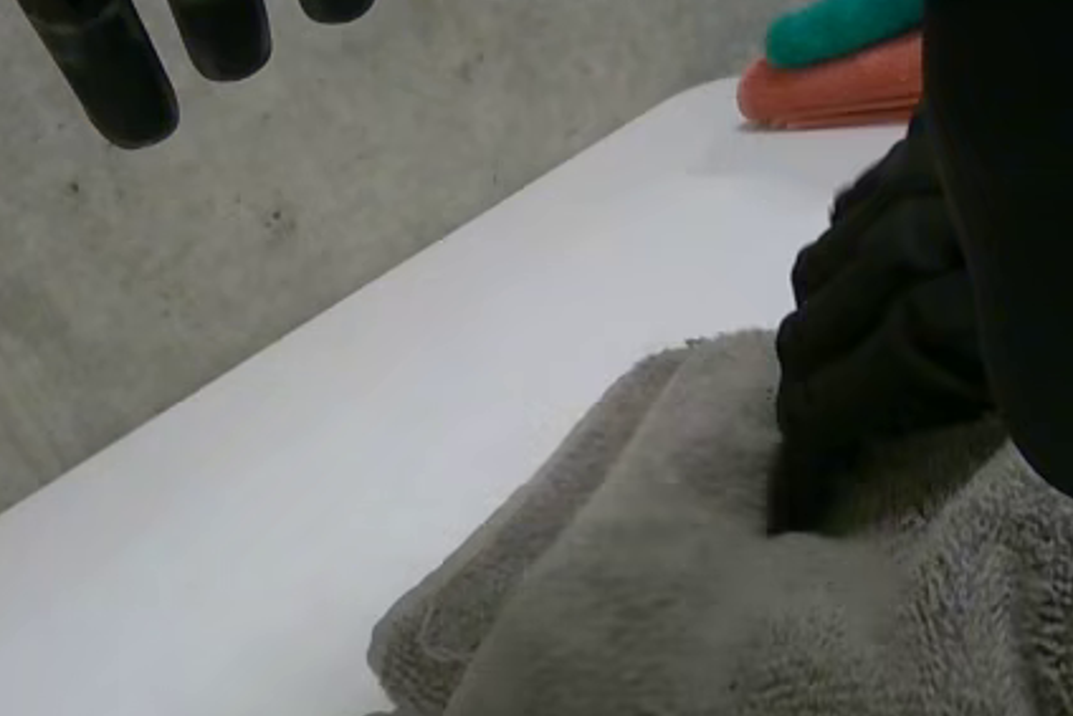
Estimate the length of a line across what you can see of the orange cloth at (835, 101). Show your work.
Actual size ≈ 4.1 cm
Edge pixels: (828, 60), (839, 125)
Apparent size = sqrt((839 - 828)^2 + (125 - 60)^2) = 66 px
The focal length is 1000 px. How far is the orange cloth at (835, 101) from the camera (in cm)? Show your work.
Depth = focal length * actual size / apparent size = 1000 * 4.1 / 66 = 62.1 cm
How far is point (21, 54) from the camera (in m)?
0.59
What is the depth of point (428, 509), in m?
0.40
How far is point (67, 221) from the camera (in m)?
0.62
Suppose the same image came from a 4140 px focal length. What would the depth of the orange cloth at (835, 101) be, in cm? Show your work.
Depth = focal length * actual size / apparent size = 4140 * 4.1 / 66 = 257.2 cm
